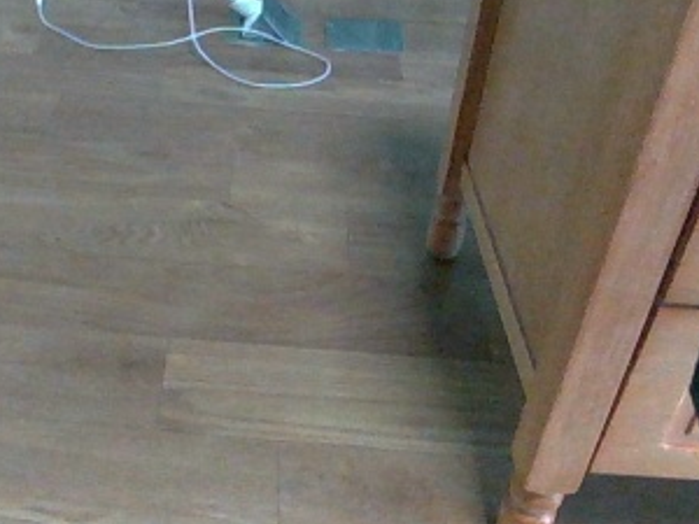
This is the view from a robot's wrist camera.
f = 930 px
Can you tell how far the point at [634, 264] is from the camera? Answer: 54.6 cm
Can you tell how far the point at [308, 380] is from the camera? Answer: 86.6 cm
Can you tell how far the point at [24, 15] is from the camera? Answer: 141.1 cm
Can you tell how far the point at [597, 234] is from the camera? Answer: 55.0 cm
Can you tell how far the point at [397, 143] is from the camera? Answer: 122.7 cm
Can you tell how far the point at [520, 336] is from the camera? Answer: 74.1 cm
